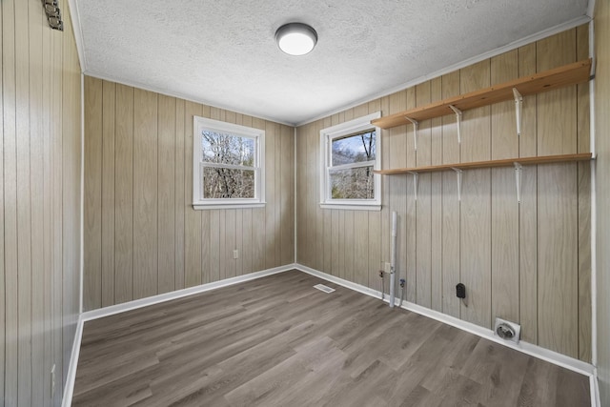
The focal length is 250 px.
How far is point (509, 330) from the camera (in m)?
2.025
